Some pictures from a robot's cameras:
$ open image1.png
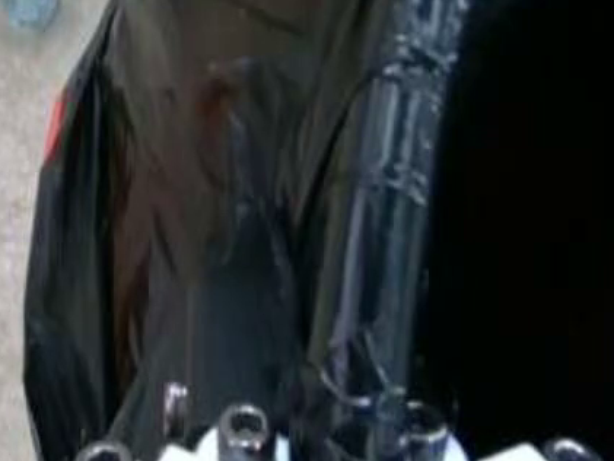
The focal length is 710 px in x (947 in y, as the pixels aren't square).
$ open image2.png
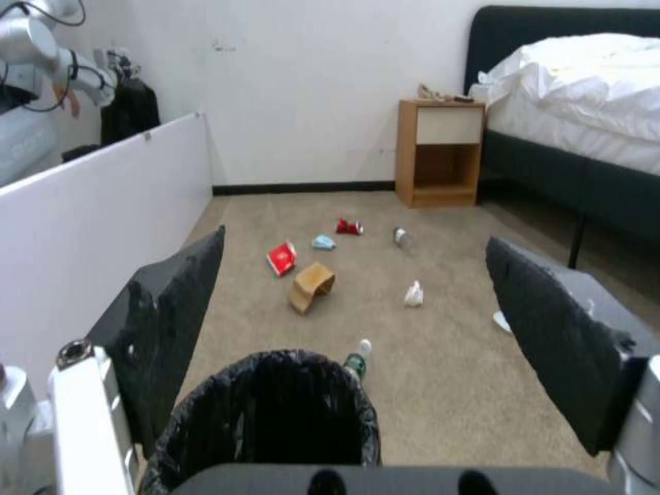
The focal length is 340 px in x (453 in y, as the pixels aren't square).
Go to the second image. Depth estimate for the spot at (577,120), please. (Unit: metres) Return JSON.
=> {"value_m": 1.305}
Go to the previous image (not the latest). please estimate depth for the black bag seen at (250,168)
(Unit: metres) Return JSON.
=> {"value_m": 0.118}
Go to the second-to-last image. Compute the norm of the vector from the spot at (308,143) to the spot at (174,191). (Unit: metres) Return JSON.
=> {"value_m": 0.038}
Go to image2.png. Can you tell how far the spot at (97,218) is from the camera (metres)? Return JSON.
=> {"value_m": 0.876}
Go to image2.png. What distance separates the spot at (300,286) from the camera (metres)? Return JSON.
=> {"value_m": 1.065}
